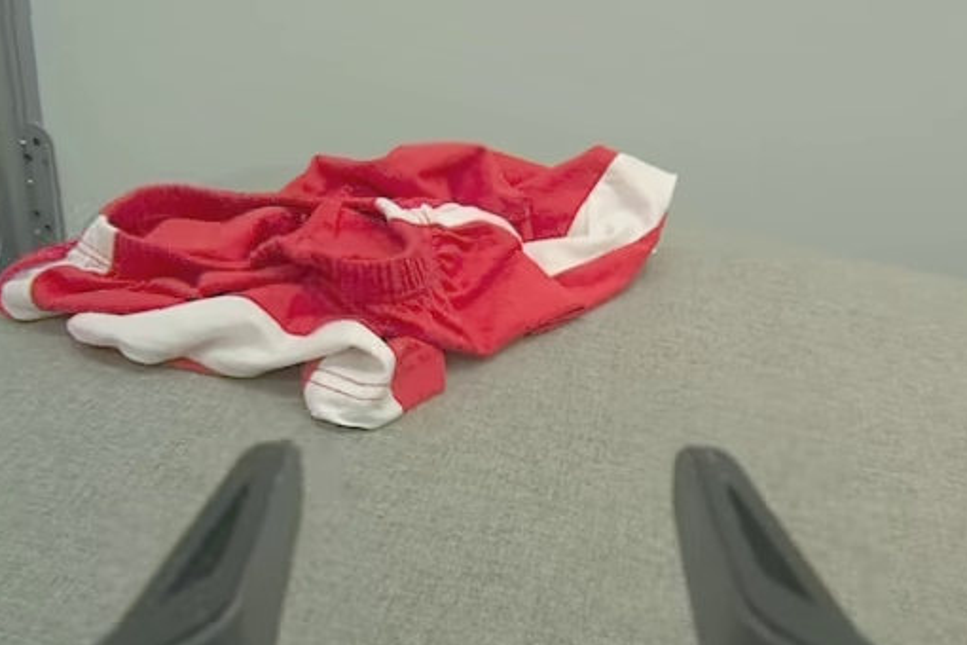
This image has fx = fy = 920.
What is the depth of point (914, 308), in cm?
45.8
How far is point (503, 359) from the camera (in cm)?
37.0
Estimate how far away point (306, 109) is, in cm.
88.3
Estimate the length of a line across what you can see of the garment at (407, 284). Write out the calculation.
Actual size ~ 25.7 cm
Edge pixels: (67, 327), (646, 254)
Size in the image = sqrt((646 - 67)**2 + (327 - 254)**2) = 584 px
